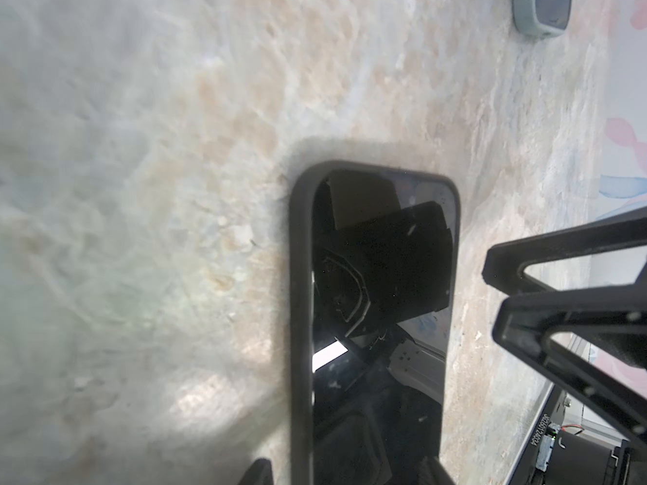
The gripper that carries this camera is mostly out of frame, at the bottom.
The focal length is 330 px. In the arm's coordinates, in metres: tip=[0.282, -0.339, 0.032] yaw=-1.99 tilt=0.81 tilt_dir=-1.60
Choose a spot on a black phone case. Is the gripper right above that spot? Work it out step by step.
Black phone case: pixel (301, 343)
Where the gripper would land: (315, 455)
Error right in the picture ≈ -0.002 m
Error up in the picture ≈ 0.034 m
Picture right, in the arm's axes = (cos(yaw), sin(yaw)) = (cos(-1.99), sin(-1.99)) = (-0.407, -0.913)
Picture up, in the arm's axes = (-sin(yaw), cos(yaw)) = (0.913, -0.407)
Move = error right × picture right + error up × picture up = -0.002 × (-0.407, -0.913) + 0.034 × (0.913, -0.407) = (0.032, -0.012) m
Target = tip + move = (0.282, -0.339) + (0.032, -0.012) = (0.314, -0.351) m
Distance to move = √(0.032² + (-0.012)²) = 0.034 m
Lined up (within 0.02 m)? 0.034 ≥ 0.02, so no
